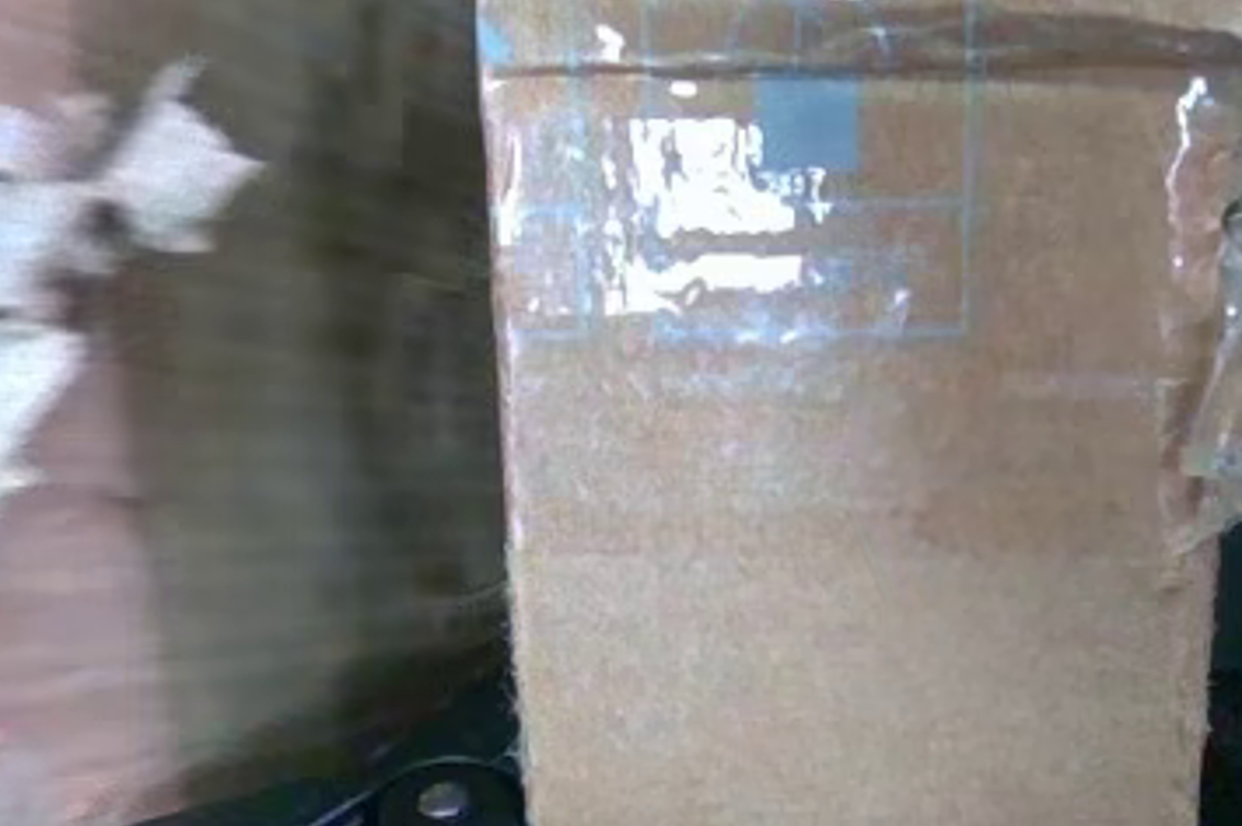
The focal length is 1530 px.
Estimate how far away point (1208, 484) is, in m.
0.11
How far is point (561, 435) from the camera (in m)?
0.11
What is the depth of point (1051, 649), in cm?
11.4
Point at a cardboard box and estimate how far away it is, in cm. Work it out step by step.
Pixel: (893, 96)
Edge pixels: (507, 499), (1207, 486)
Size in the image = sqrt((1207 - 507)^2 + (499 - 486)^2) = 700 px
Physical size ≈ 5.2 cm
Depth = focal length * physical size / size in the image = 1530 * 5.2 / 700 = 11.4 cm
